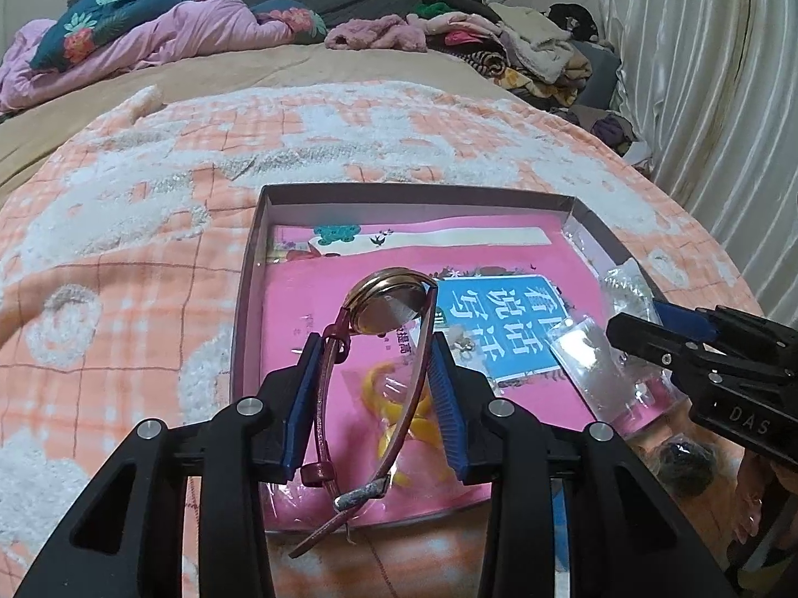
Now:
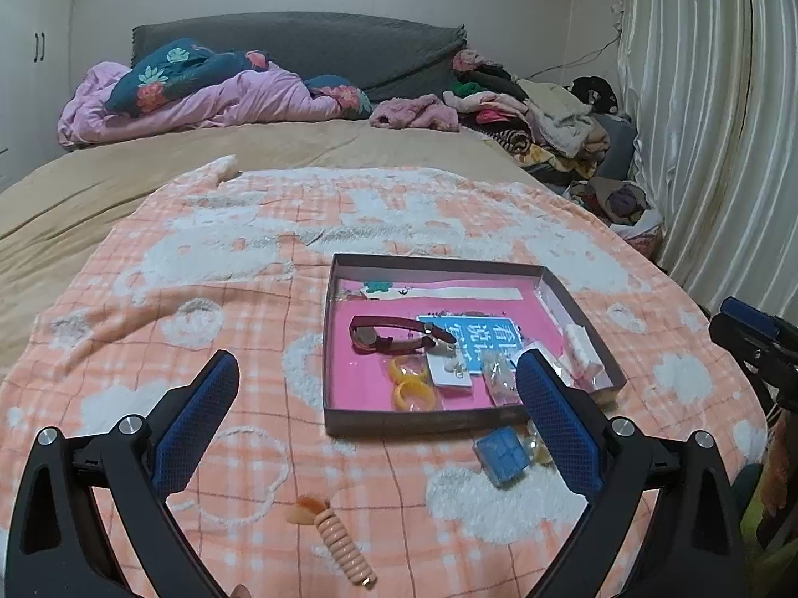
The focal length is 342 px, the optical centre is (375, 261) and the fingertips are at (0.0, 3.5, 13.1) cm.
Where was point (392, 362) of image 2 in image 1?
[370, 381]
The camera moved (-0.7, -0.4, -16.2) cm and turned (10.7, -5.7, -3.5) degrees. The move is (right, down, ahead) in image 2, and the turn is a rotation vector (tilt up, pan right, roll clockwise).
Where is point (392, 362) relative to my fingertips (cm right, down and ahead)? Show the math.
Same point in image 1: (370, 381)
Lens distortion: small
Corrected for the turn = (370, 381) rotated by (-10.7, 5.7, 3.5) degrees = (395, 460)
Parallax in y = 460 − 362 = 98 px
Pixels from centre = 460 − 261 = 199 px
Depth = (focal length × move down − pixels from centre × move ahead) ÷ parallax = (342 × (-0.4) − 199 × (-16.2)) ÷ 98 = (-136.8 − (-3223.8)) ÷ 98 = 3087 ÷ 98 = 31.5 cm
Right of the camera ≈ 1.7 cm
Down from the camera ≈ 9.6 cm
Offset = (right, down, depth) − fingertips = (1.7, 9.6, 31.5) − (0.0, 3.5, 13.1) = (1.7, 6.1, 18.4) cm
Between the fingers? no
